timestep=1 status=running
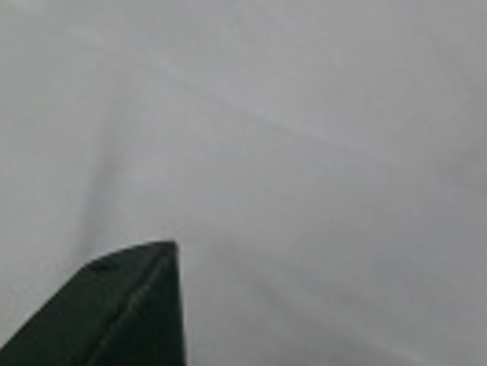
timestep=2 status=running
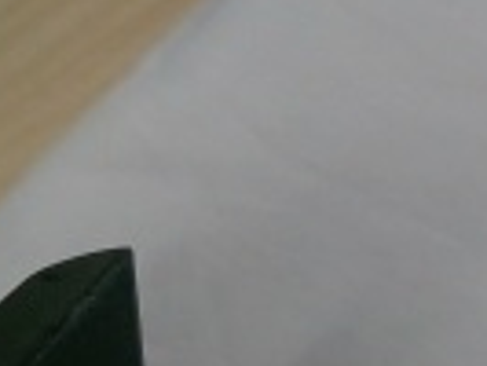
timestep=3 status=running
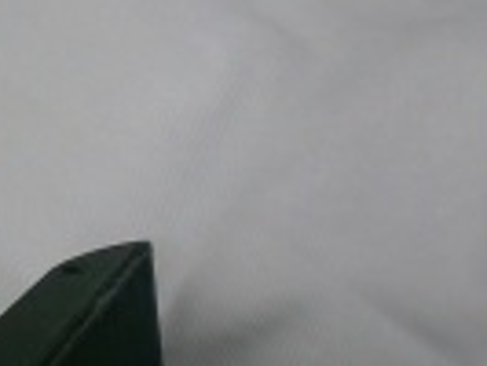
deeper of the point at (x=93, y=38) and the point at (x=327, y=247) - The point at (x=93, y=38).
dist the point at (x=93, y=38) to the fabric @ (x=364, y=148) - 7 centimeters.
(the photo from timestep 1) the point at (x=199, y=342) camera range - 14 centimeters.
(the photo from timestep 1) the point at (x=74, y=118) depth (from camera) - 17 centimeters.
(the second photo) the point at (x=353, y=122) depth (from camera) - 16 centimeters.
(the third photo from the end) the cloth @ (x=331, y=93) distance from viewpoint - 17 centimeters.
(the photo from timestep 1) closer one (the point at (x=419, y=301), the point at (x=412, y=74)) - The point at (x=419, y=301).
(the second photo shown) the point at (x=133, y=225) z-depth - 15 centimeters.
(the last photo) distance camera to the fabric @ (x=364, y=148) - 15 centimeters.
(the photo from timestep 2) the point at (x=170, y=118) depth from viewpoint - 17 centimeters.
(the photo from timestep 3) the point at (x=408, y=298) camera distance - 12 centimeters.
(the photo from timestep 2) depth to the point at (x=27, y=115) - 17 centimeters.
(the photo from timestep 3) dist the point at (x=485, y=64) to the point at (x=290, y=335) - 7 centimeters.
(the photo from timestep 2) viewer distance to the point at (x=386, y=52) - 17 centimeters.
